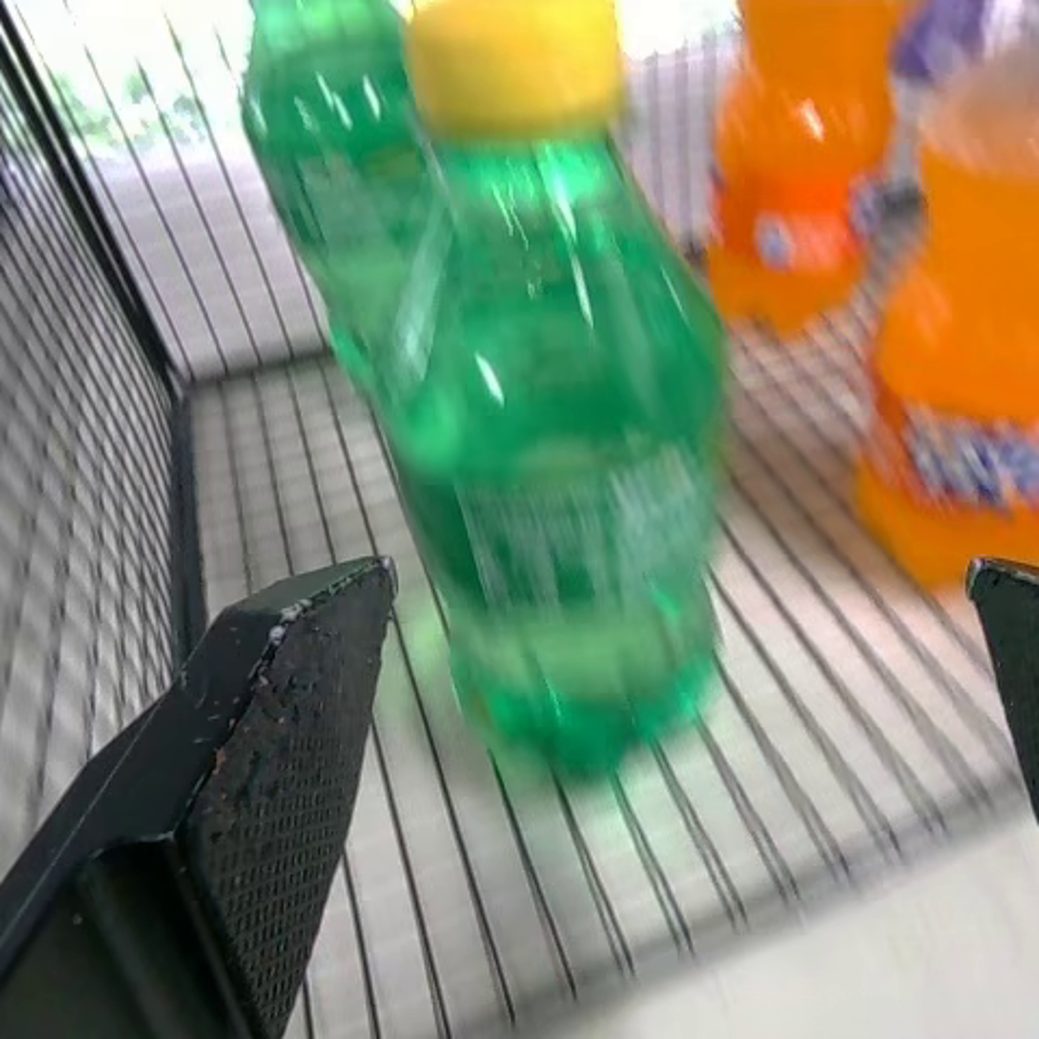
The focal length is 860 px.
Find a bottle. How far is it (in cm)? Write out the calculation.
Location: (806, 120)
Opposite edges: (714, 149), (879, 172)
Span in pixels = sqrt((879 - 714)^2 + (172 - 149)^2) = 167 px
Actual span: about 5.6 cm
Distance = focal length * actual span / span in pixels = 860 * 5.6 / 167 = 28.8 cm
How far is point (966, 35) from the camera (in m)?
0.17
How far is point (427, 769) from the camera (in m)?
0.20
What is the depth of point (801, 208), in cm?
28.4
